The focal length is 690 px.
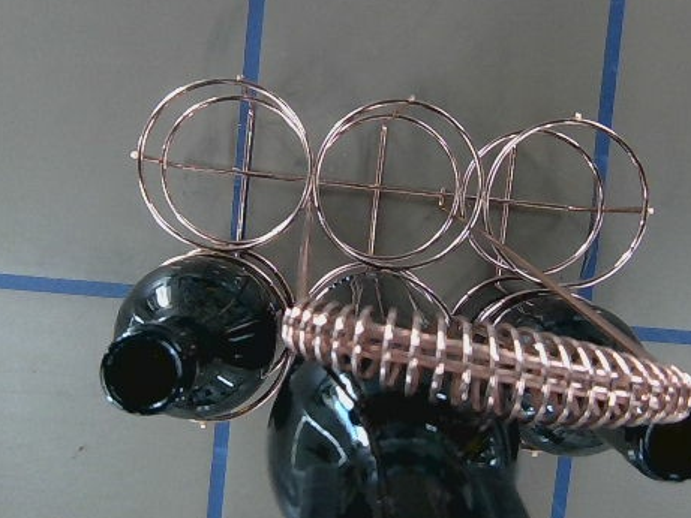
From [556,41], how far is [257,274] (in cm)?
26.4

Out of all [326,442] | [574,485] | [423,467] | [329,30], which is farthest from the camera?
[574,485]

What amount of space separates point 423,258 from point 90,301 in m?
0.222

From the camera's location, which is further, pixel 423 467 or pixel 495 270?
pixel 495 270

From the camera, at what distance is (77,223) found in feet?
1.499

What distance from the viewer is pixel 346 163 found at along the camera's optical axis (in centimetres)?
45.8

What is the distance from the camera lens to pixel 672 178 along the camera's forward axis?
0.465 metres

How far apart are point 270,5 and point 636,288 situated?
1.017 feet

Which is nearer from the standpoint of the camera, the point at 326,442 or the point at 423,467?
the point at 423,467

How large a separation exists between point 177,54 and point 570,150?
0.874ft

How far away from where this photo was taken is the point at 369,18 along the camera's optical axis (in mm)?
449

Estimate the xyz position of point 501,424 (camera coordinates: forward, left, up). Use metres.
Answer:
(0.188, -0.042, -0.045)

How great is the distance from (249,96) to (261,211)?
0.246 ft

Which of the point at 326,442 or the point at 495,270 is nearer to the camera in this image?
the point at 326,442

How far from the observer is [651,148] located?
462mm

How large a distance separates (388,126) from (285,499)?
308 mm

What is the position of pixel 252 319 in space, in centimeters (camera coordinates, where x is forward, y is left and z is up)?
(30.0, 4.0, -2.6)

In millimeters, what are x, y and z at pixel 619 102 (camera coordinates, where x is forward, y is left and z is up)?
(458, -184, 105)

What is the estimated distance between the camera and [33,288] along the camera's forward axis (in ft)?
1.509

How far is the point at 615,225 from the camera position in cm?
46.7

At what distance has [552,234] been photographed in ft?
1.526

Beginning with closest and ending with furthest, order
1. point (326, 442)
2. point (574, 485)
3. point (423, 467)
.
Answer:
point (423, 467) → point (326, 442) → point (574, 485)

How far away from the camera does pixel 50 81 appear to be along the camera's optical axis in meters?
0.447
